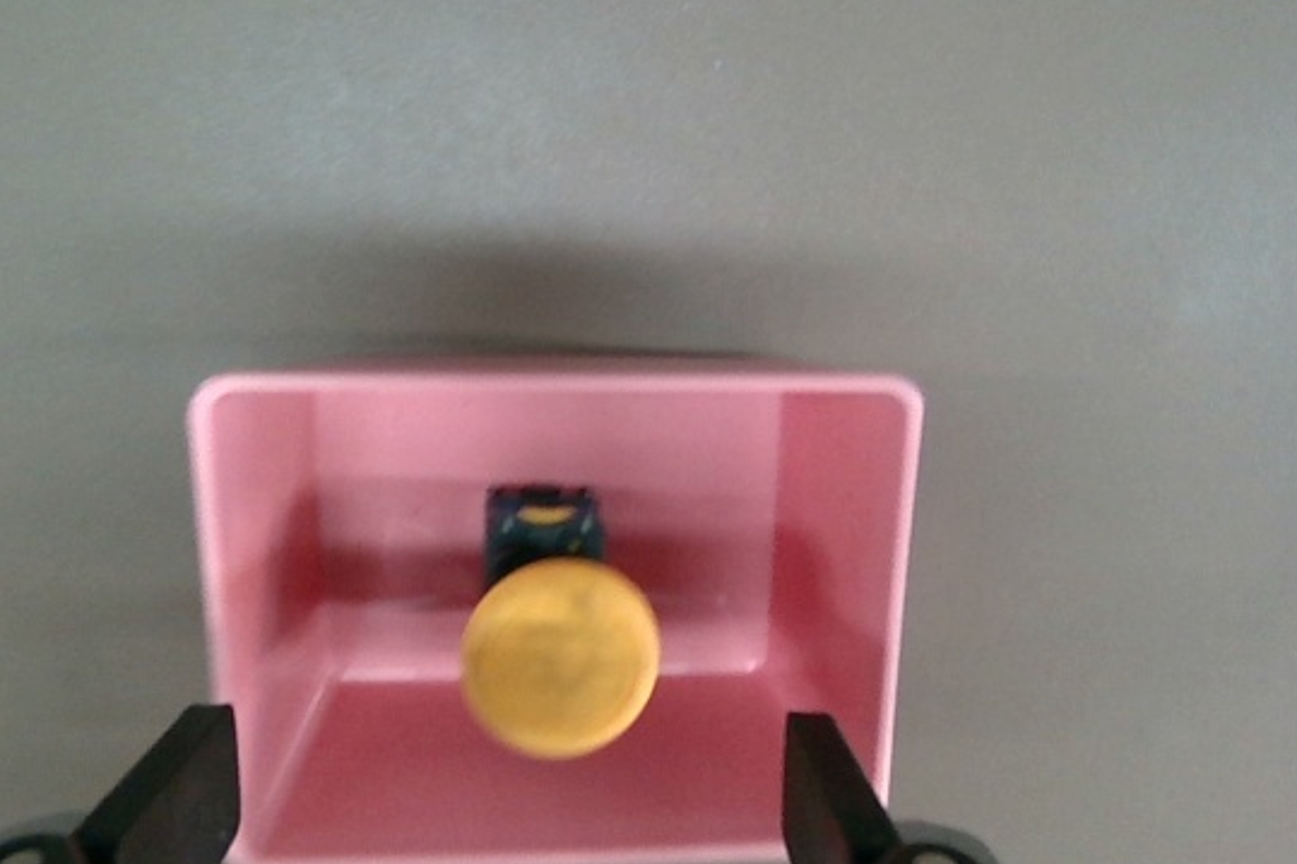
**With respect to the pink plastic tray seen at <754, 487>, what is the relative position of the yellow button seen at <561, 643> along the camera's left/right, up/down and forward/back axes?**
left: 5.2 cm, down: 2.2 cm, back: 8.3 cm

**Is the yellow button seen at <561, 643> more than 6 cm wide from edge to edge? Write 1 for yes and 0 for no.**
0

